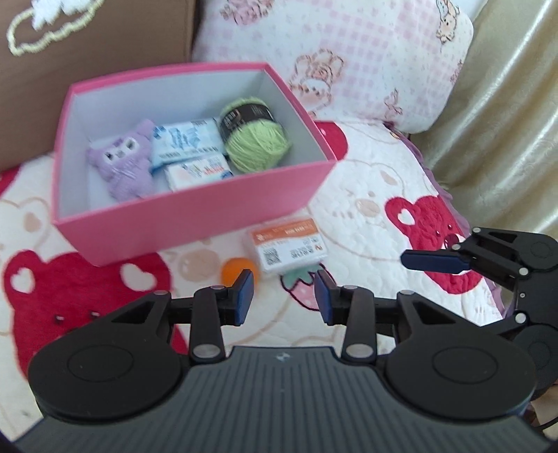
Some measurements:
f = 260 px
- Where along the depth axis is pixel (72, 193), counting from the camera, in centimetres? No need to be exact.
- 20 centimetres or so.
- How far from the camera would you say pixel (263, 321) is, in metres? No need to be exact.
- About 0.27 metres from the camera.
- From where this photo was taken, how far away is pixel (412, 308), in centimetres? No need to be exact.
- 8 centimetres from the camera.
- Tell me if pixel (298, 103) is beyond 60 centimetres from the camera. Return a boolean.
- False
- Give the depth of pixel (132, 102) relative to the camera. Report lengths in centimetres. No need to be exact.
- I'd say 29 centimetres.
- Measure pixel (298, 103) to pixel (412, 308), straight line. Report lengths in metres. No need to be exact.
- About 0.29 metres apart.
